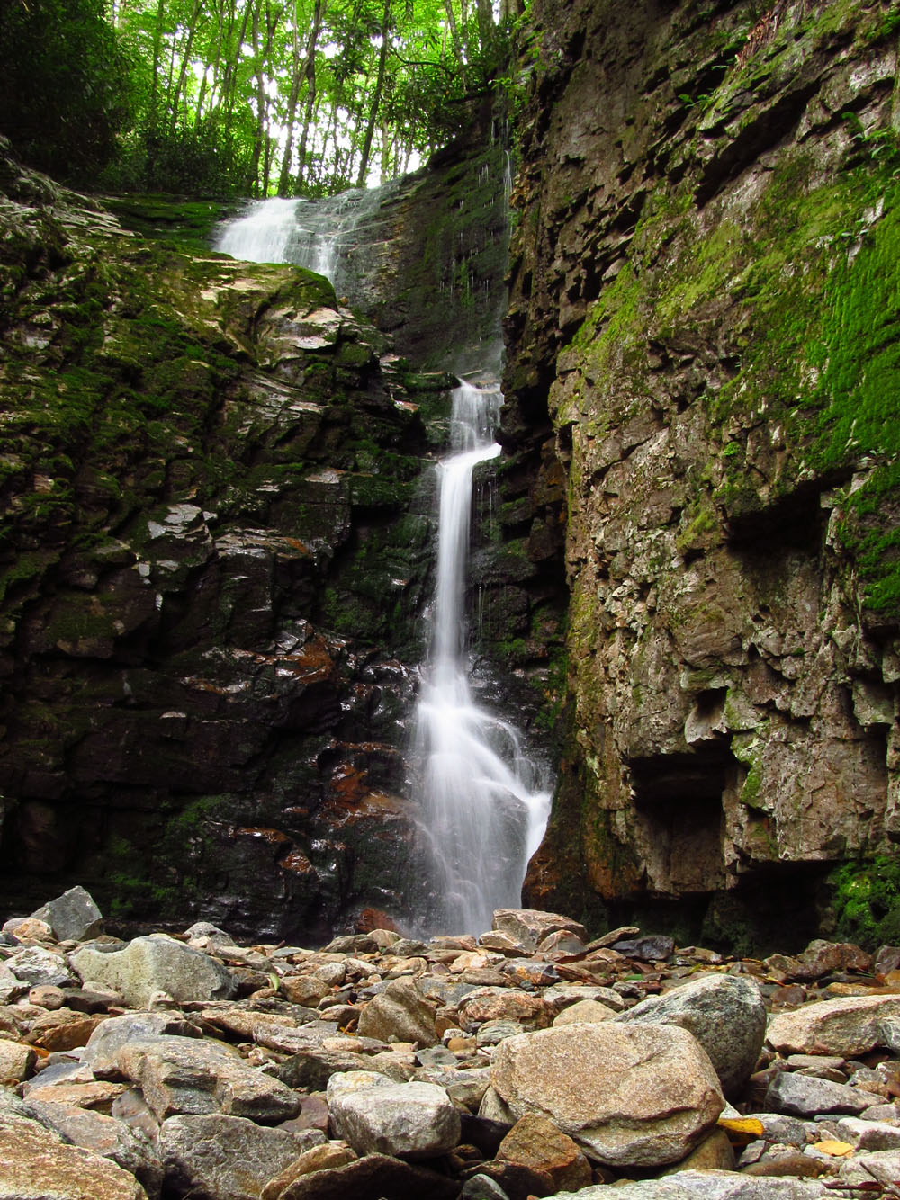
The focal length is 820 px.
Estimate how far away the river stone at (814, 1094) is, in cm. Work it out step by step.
Edges: (768, 1086), (879, 1103)
Real span ≈ 38.5 cm
Span in pixels = √((879 - 768)² + (1103 - 1086)²) = 112 px
Depth = focal length · real span / span in pixels = 820 · 38.5 / 112 = 281.9 cm
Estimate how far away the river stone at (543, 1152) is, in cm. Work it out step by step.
Edges: (503, 1139), (592, 1182)
Real span ≈ 28.4 cm
Span in pixels = √((592 - 503)² + (1182 - 1139)²) = 99 px
Depth = focal length · real span / span in pixels = 820 · 28.4 / 99 = 235.2 cm
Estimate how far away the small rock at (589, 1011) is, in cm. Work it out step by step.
Edges: (553, 1020), (617, 1014)
Real span ≈ 32.3 cm
Span in pixels = √((617 - 553)² + (1020 - 1014)²) = 64 px
Depth = focal length · real span / span in pixels = 820 · 32.3 / 64 = 413.8 cm
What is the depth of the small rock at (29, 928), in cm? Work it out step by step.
Edges: (1, 930), (52, 930)
Real span ≈ 40.7 cm
Span in pixels = 52 - 1 = 51 px
Depth = focal length · real span / span in pixels = 820 · 40.7 / 51 = 654.4 cm
